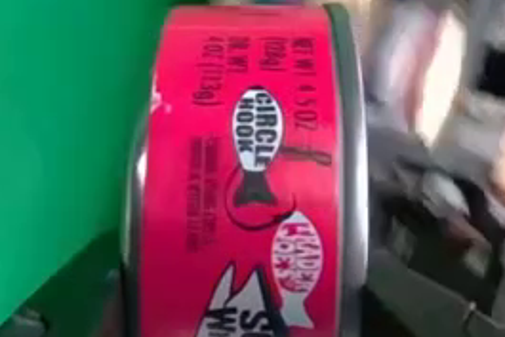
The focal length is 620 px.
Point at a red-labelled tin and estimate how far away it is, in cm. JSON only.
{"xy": [241, 227], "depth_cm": 8.4}
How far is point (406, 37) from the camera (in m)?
0.371
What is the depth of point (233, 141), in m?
0.087
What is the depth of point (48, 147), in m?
0.299
